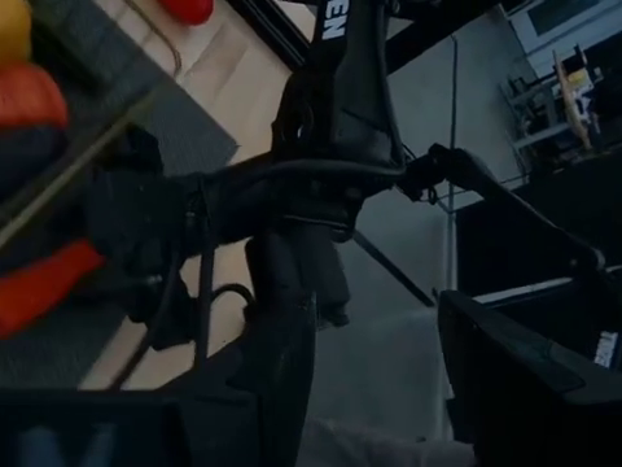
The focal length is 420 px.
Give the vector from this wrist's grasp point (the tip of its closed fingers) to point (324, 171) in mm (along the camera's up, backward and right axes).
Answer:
(59, -161, -9)

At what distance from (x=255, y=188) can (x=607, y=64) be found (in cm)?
608.4

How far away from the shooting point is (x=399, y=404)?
2.09 metres

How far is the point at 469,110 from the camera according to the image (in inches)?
167.30

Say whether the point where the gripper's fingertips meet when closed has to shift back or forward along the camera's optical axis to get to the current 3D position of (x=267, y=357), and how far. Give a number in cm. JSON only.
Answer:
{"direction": "back", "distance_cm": 4.1}

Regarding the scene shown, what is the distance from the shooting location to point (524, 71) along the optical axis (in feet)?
17.78

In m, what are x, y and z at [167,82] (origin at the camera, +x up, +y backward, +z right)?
(0.176, -0.503, -0.166)

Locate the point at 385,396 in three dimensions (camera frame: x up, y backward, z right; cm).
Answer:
(-79.7, -202.2, 36.7)

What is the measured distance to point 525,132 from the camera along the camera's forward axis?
4735 mm

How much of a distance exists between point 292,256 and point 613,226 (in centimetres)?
252.0

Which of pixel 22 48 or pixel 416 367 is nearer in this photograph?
pixel 22 48

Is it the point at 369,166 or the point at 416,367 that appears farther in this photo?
the point at 416,367

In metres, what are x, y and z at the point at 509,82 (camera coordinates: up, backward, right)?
(2.059, -5.511, 2.711)

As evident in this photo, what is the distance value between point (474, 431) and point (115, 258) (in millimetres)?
258

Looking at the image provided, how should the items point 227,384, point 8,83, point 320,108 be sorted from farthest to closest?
point 8,83
point 320,108
point 227,384

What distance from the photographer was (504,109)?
5092mm

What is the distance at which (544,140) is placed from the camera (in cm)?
445.3

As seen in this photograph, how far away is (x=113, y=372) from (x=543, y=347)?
374 millimetres

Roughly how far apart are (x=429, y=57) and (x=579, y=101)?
6.544ft

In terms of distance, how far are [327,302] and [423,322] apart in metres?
2.36

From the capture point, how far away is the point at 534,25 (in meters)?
5.36

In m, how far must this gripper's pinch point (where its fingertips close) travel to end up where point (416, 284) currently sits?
2.56

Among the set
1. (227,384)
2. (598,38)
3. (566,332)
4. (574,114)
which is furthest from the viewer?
(598,38)

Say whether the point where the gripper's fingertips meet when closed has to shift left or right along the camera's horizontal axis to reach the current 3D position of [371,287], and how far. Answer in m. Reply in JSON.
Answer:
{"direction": "right", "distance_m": 0.303}

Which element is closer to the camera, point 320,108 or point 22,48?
point 320,108

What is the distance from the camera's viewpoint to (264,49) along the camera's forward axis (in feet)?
2.17

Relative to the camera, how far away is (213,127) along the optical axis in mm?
532
